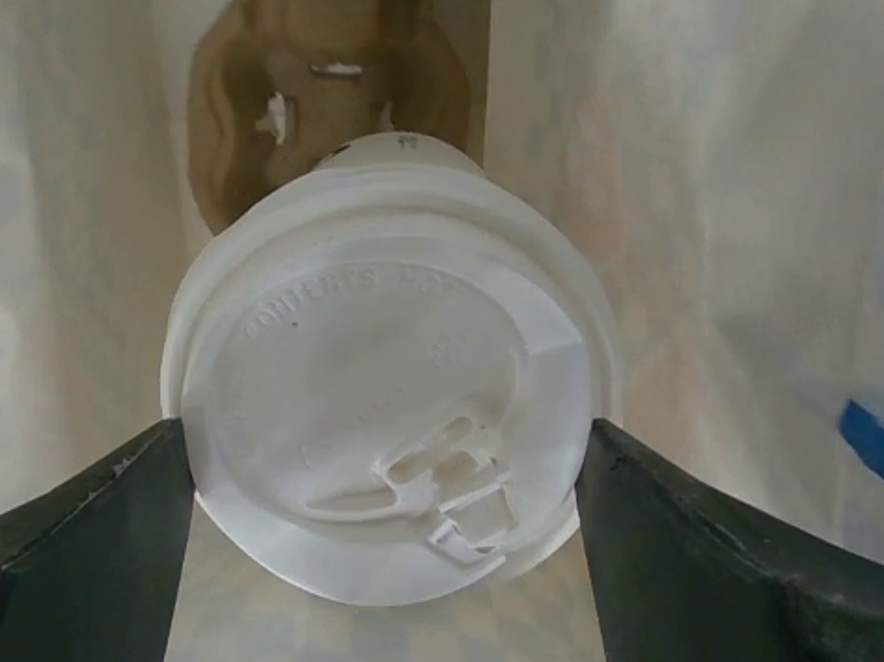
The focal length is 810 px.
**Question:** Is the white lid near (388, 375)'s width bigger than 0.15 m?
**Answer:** No

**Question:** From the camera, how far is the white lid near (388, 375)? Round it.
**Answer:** 14 cm

